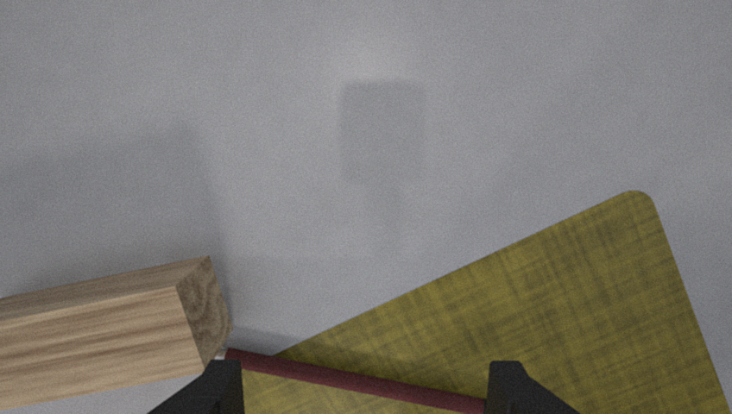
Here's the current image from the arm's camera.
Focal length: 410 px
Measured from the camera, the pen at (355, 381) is 183 mm away.
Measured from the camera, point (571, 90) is 158 mm away.
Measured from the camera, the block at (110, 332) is 151 mm away.
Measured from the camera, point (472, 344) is 185 mm away.
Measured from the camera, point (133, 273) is 174 mm away.
